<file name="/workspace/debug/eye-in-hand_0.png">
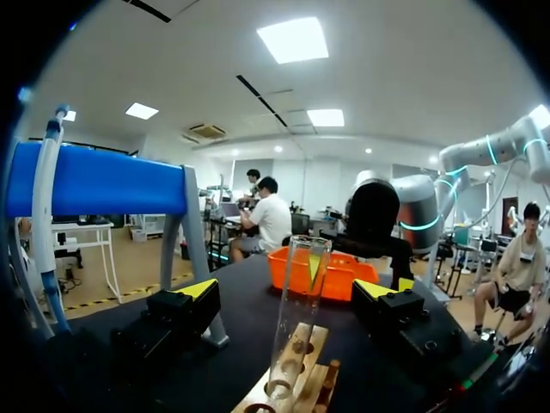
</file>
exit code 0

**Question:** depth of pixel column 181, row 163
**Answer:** 4.48 metres

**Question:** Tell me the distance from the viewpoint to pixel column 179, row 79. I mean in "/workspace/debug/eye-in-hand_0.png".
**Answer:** 1.68 metres

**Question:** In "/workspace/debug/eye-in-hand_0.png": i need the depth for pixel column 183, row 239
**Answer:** 2.65 metres

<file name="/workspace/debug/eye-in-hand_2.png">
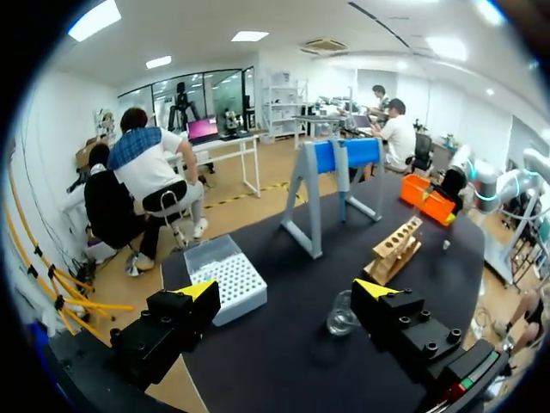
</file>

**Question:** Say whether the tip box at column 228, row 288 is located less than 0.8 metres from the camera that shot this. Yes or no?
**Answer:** yes

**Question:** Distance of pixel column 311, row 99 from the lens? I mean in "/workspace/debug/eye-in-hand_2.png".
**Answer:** 4.62 metres

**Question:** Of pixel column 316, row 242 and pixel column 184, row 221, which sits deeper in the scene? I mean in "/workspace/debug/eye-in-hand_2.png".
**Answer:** pixel column 184, row 221

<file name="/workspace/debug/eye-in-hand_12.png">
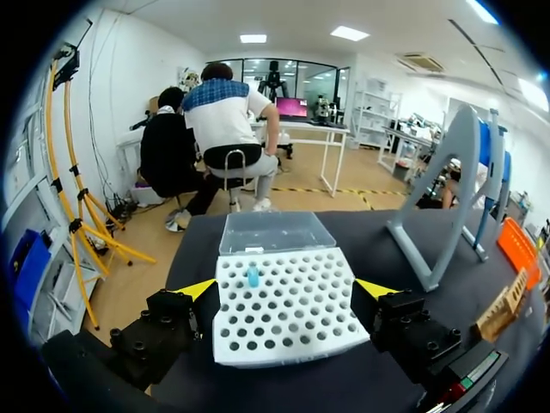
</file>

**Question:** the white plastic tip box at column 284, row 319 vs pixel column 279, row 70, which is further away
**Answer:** pixel column 279, row 70

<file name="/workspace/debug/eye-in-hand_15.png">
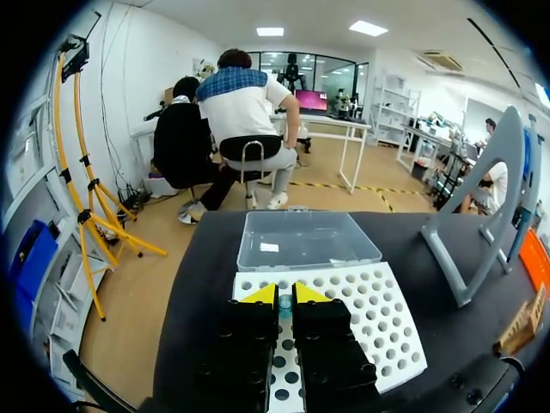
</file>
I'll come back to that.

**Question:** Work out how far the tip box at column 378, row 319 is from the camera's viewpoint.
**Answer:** 0.10 metres

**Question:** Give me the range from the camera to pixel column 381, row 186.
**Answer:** 2.04 metres

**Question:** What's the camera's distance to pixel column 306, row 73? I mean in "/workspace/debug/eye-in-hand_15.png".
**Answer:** 4.10 metres

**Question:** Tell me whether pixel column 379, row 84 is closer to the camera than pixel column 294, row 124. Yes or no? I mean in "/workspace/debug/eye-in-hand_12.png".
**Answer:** no

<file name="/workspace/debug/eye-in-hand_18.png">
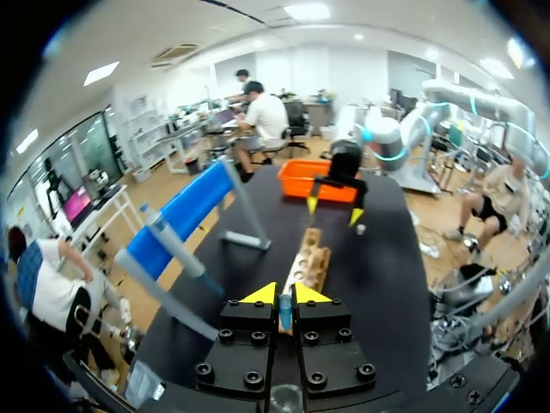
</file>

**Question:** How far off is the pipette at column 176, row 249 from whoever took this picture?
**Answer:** 0.23 metres

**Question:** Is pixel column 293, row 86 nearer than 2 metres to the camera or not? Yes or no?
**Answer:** no

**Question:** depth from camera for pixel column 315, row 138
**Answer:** 3.53 metres

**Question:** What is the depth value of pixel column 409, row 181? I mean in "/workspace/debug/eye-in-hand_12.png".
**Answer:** 2.54 metres

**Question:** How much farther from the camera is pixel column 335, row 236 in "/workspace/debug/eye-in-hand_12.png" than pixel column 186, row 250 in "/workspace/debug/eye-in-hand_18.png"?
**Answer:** 0.06 metres

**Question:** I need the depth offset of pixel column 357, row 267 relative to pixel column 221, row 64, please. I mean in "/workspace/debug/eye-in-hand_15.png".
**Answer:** -0.60 metres

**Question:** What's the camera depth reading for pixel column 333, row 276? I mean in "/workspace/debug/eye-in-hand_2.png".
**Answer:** 0.41 metres

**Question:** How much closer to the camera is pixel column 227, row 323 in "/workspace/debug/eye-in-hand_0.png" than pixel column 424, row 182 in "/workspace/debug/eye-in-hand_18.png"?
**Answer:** 1.64 metres

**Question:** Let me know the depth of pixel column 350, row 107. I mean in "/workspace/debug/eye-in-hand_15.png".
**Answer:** 1.42 metres

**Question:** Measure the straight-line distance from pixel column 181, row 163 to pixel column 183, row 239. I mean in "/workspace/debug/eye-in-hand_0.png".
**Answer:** 2.94 metres

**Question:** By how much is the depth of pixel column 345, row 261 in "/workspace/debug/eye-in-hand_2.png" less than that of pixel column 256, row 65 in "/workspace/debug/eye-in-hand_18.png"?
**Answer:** 3.57 metres

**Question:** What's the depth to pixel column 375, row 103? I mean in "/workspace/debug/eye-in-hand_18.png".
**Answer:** 3.83 metres

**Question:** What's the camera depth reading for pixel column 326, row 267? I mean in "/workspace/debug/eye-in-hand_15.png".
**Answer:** 0.14 metres

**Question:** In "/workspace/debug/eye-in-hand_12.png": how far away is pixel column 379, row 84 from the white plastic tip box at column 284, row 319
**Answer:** 5.05 metres

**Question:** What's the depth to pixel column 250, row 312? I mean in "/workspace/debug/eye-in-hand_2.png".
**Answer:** 0.33 metres

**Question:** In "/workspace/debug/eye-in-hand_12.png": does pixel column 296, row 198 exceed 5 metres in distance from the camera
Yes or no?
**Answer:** no

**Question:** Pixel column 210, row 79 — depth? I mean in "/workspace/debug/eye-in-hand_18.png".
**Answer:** 4.55 metres

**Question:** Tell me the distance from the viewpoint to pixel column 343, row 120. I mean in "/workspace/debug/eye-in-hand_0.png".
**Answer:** 2.81 metres

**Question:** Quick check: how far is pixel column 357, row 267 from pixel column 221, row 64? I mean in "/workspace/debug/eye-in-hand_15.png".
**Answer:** 1.17 metres

